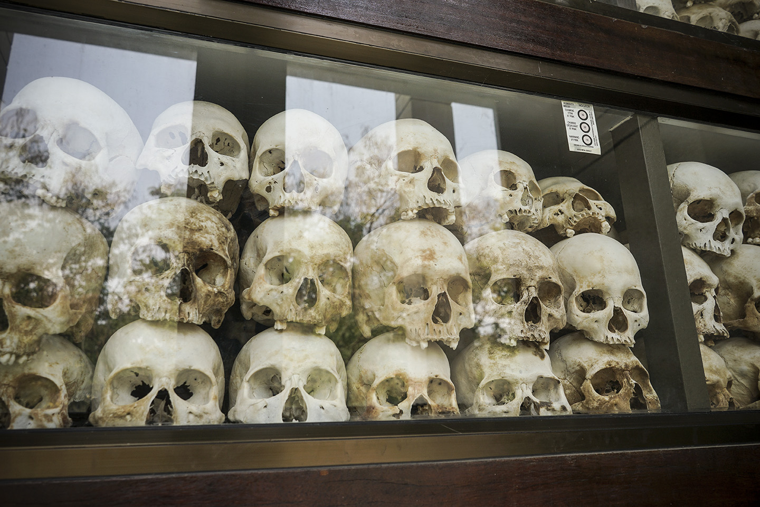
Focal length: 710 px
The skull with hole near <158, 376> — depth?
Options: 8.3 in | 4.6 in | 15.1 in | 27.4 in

27.4 in

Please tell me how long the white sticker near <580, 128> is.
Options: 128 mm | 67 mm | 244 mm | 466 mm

67 mm

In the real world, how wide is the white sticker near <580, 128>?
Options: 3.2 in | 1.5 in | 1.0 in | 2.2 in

1.5 in

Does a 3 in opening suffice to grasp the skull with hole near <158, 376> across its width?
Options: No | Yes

No

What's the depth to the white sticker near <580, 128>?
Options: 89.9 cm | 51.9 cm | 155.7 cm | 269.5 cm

89.9 cm

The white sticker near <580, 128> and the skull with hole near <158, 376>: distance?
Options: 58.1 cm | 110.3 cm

58.1 cm

